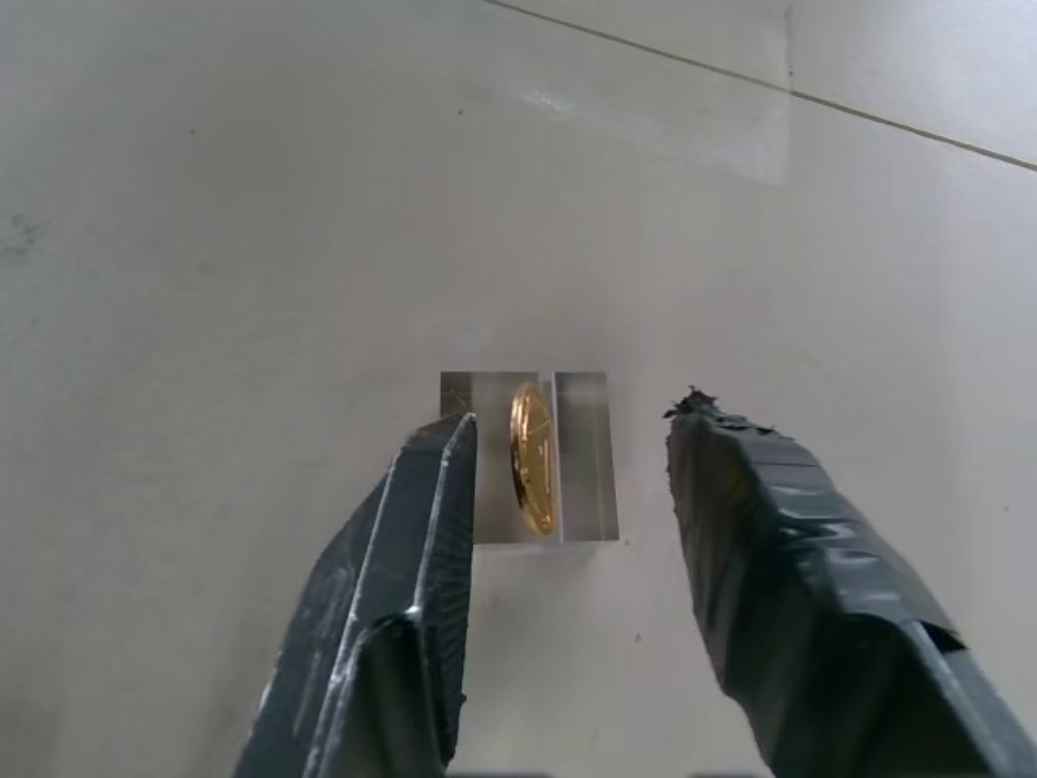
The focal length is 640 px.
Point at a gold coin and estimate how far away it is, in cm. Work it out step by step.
Pixel: (530, 412)
Edge pixels: (531, 383), (535, 530)
Size in the image = √((535 − 531)² + (530 − 383)²) = 147 px
Actual size ≈ 3.0 cm
Depth = focal length × actual size / size in the image = 640 × 3.0 / 147 = 13.1 cm
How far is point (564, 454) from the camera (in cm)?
13.4
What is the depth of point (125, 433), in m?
0.127
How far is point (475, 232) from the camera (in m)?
0.156
